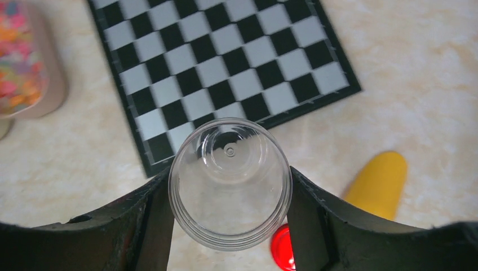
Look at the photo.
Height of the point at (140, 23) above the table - 0.021 meters
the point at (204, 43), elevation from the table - 0.021 meters
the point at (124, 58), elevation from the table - 0.021 meters
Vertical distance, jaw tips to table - 0.200 meters
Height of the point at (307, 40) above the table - 0.021 meters
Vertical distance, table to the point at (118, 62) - 0.021 meters
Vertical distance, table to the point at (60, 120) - 0.000 meters
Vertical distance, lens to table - 0.349 meters
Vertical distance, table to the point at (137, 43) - 0.021 meters
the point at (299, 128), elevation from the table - 0.000 meters
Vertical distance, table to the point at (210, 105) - 0.021 meters
